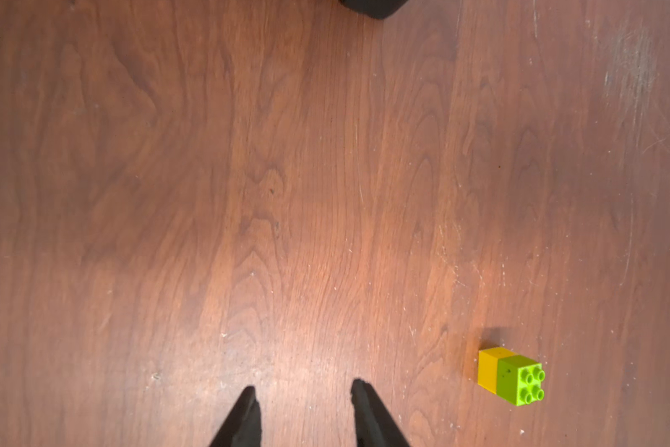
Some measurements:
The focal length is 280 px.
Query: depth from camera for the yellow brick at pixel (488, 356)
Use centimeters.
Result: 26.6 centimeters
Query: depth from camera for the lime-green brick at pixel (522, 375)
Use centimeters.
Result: 24.5 centimeters
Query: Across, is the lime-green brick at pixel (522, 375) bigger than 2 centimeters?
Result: Yes
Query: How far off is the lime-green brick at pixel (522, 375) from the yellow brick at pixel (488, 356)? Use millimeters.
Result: 27 millimeters
